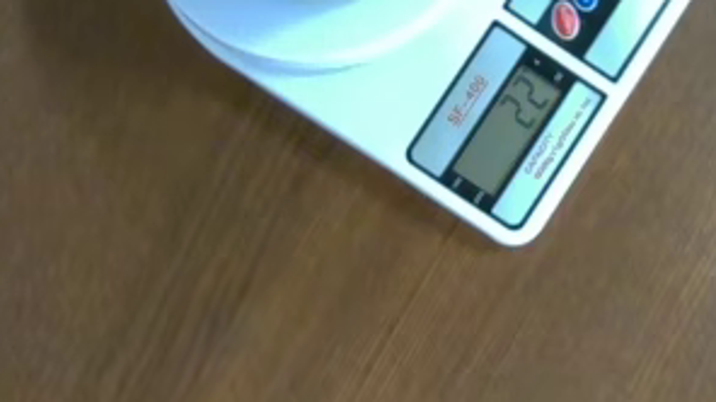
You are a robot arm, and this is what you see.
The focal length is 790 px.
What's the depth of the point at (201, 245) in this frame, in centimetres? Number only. 35.1
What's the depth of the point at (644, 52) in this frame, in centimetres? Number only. 31.2
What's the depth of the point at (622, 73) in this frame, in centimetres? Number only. 31.2
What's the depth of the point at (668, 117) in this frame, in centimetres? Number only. 32.1
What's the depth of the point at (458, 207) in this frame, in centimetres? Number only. 31.4
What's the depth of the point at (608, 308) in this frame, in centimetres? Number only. 31.4
